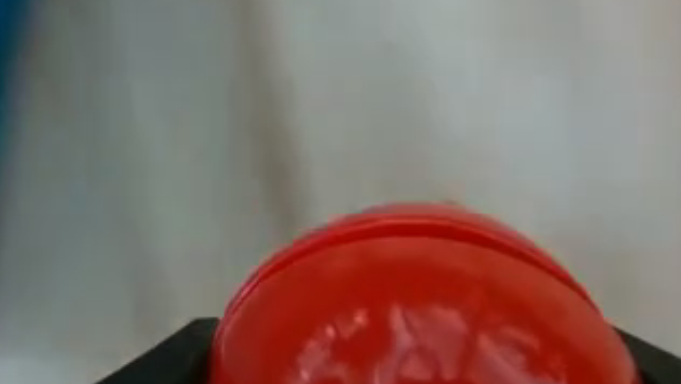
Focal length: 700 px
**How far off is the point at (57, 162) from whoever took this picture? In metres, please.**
around 0.197 m

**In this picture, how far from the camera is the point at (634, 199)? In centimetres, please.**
around 17.6 cm

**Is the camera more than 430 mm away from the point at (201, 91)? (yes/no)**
no

